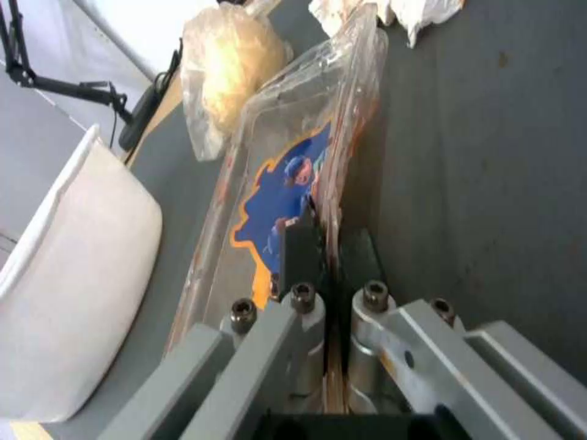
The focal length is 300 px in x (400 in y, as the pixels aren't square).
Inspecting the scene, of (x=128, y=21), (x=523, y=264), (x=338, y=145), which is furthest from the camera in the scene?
(x=128, y=21)

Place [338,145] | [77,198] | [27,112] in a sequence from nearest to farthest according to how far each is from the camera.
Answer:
[338,145]
[77,198]
[27,112]

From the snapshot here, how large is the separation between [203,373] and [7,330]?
0.222 m

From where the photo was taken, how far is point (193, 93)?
27.5cm

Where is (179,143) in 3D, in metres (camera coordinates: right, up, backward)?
(-0.172, 0.082, -0.437)

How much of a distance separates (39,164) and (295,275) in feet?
3.920

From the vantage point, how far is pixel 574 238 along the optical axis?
0.090m

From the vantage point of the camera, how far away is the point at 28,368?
8.77 inches

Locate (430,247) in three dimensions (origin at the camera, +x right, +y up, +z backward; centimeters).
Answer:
(5.4, -0.9, -11.9)

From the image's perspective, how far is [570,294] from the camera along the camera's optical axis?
85mm

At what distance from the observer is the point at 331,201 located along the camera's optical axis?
0.409 ft

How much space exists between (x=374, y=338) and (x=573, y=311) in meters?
0.056

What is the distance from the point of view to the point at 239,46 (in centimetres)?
24.4

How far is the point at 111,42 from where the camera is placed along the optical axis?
0.796 meters

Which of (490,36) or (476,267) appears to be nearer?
(476,267)

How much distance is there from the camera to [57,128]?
1014 mm

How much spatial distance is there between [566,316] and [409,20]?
0.131 meters

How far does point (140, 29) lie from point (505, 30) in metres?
0.887

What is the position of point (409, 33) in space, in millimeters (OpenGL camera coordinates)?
(64, 78, -165)

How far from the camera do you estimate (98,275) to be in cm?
24.0

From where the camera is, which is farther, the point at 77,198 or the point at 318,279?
the point at 77,198

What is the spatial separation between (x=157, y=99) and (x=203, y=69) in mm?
532

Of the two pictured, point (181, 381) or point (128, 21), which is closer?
point (181, 381)
